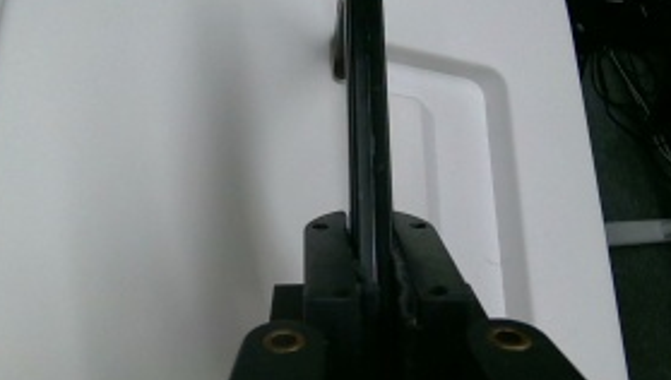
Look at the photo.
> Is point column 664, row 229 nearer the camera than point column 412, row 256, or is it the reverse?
Point column 412, row 256
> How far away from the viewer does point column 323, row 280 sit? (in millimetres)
~84 mm
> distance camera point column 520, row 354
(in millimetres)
~67 mm
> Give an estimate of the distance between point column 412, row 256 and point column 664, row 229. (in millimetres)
~1709 mm
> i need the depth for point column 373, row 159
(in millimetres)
~98 mm
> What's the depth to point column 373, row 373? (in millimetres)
~86 mm
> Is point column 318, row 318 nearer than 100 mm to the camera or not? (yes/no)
Yes
